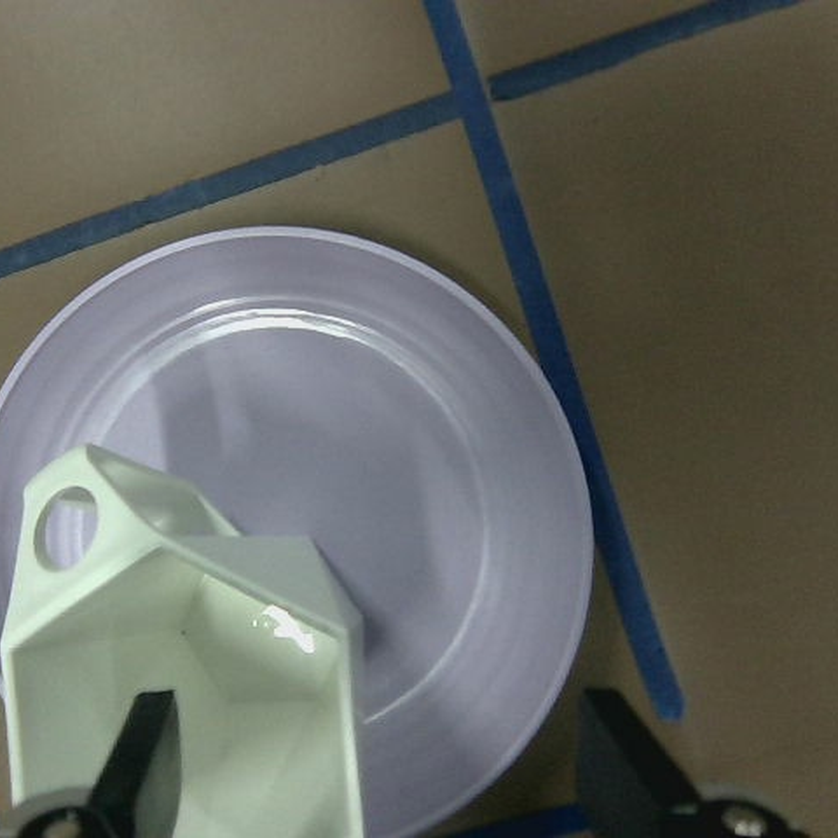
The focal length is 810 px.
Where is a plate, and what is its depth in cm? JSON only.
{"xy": [341, 397], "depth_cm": 29.5}
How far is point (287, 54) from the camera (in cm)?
29.9
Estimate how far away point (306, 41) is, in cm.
29.9
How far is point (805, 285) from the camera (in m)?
0.28
